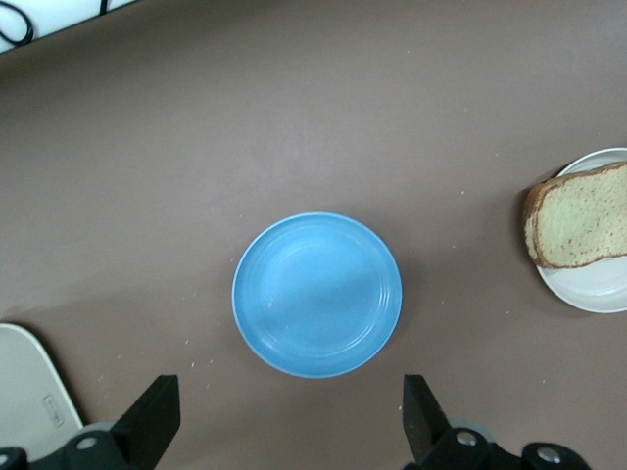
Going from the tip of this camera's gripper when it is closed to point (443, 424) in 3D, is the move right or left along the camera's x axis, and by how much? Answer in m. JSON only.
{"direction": "right", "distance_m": 0.049}

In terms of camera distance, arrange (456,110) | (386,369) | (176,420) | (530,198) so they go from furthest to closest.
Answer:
(386,369), (456,110), (530,198), (176,420)

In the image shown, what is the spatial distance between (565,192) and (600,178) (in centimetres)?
4.9

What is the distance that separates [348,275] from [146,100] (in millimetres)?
313

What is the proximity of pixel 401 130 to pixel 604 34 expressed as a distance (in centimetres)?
26.6

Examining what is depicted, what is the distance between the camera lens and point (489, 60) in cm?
44.6

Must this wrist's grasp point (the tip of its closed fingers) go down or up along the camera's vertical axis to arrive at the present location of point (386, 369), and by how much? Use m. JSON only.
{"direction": "down", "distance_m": 0.104}

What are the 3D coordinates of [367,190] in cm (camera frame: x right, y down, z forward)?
(6.1, -5.9, 45.7)

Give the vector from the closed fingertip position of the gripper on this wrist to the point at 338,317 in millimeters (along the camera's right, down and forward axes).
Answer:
(37, 33, 297)

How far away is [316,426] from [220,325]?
0.592ft

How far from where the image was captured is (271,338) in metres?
0.459

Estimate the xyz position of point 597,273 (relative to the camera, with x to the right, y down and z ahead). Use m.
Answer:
(0.349, 0.043, 0.468)

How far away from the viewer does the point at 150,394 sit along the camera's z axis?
13.1cm

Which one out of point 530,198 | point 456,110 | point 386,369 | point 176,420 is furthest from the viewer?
point 386,369

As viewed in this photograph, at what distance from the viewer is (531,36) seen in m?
0.445

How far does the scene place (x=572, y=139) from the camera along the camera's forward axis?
1.503 feet

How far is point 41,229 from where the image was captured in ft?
1.467

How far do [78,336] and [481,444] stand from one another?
1.631ft

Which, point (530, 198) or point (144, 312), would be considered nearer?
point (530, 198)

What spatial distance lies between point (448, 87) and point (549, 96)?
12.4 cm

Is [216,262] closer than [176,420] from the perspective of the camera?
No

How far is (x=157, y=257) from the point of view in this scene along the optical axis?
0.456 meters

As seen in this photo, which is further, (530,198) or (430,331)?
(430,331)

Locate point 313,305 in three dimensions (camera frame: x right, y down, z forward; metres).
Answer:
(-0.003, 0.080, 0.460)

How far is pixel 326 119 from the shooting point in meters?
0.447

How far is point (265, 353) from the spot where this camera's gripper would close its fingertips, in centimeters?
30.1

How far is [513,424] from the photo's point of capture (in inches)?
19.53
